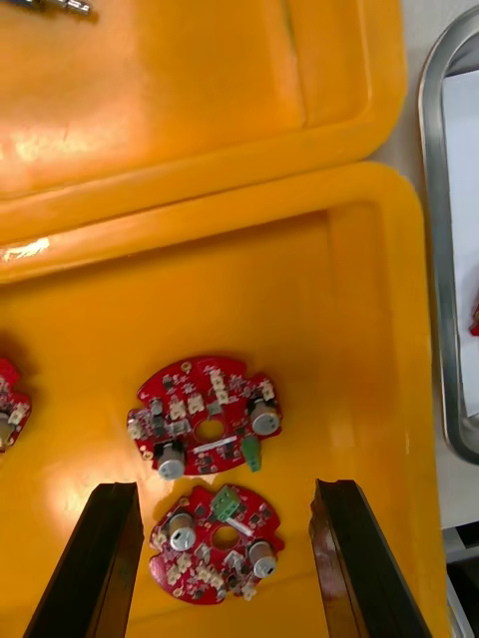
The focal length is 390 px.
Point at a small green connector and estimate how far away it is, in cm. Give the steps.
Location: (227, 501)
Opposite edges: (215, 514), (236, 493)
Size in pixels = sqrt((236 - 215)**2 + (514 - 493)**2) = 30 px
Actual size ~ 1.9 cm
Distance = focal length * actual size / size in pixels = 390 * 1.9 / 30 = 24.7 cm
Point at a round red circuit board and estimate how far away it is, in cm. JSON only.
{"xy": [14, 411], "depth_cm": 22.2}
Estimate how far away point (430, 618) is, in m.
0.23
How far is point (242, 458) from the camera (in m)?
0.26
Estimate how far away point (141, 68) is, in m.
0.19
